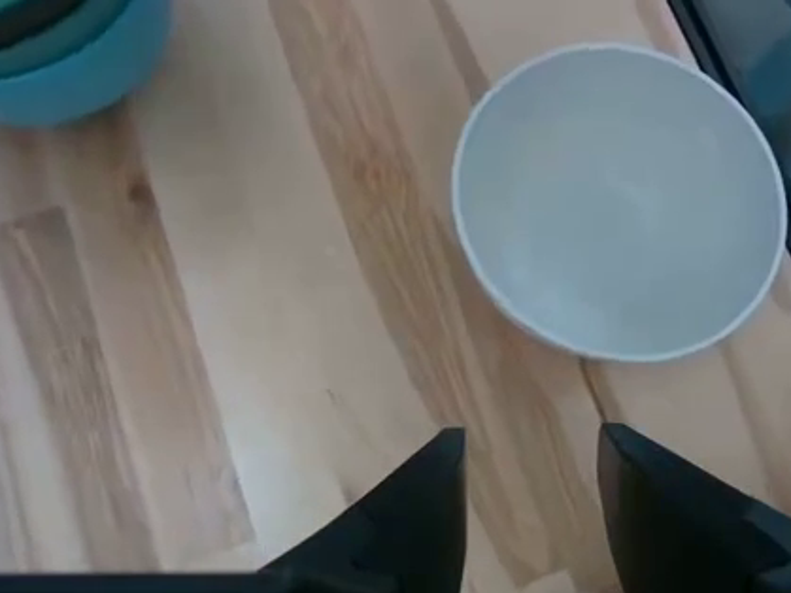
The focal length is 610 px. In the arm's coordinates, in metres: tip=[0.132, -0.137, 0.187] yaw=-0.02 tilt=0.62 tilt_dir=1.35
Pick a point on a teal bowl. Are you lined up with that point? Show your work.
Teal bowl: pixel (76, 85)
Going straight down, the gripper lands at: (438, 485)
Offset right in the picture ≈ -0.164 m
Offset up in the picture ≈ 0.165 m
Picture right, in the arm's axes = (cos(yaw), sin(yaw)) = (cos(-0.02), sin(-0.02)) = (1.000, -0.020)
Picture up, in the arm's axes = (-sin(yaw), cos(yaw)) = (0.020, 1.000)
Move = offset right × picture right + offset up × picture up = -0.164 × (1.000, -0.020) + 0.165 × (0.020, 1.000) = (-0.161, 0.168) m
Goal = tip + move = (0.132, -0.137) + (-0.161, 0.168) = (-0.029, 0.031) m
Length of the move = √((-0.161)² + 0.168²) = 0.233 m
Lined up (within 0.02 m)? 0.233 ≥ 0.02, so no
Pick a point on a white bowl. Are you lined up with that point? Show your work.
White bowl: pixel (622, 204)
Going straight down, the gripper lands at: (438, 485)
Offset right in the picture ≈ 0.101 m
Offset up in the picture ≈ 0.154 m
Picture right, in the arm's axes = (cos(yaw), sin(yaw)) = (cos(-0.02), sin(-0.02)) = (1.000, -0.020)
Picture up, in the arm's axes = (-sin(yaw), cos(yaw)) = (0.020, 1.000)
Move = offset right × picture right + offset up × picture up = 0.101 × (1.000, -0.020) + 0.154 × (0.020, 1.000) = (0.104, 0.152) m
Goal = tip + move = (0.132, -0.137) + (0.104, 0.152) = (0.236, 0.015) m
Length of the move = √(0.104² + 0.152²) = 0.184 m
Lined up (within 0.02 m)? 0.184 ≥ 0.02, so no
